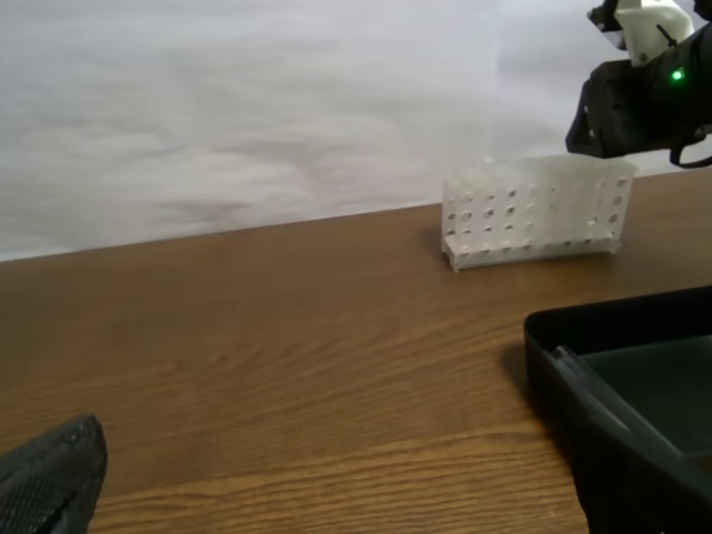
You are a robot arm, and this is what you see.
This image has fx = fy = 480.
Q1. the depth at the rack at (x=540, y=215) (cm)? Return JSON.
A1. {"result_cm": 48.4}

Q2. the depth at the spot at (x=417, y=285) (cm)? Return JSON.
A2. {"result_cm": 48.5}

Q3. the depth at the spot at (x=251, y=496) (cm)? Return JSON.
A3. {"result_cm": 28.5}

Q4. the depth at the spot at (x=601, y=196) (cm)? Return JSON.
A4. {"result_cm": 48.2}

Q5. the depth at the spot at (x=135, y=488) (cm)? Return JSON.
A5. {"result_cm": 29.2}

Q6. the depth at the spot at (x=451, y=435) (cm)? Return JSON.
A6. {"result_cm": 31.6}

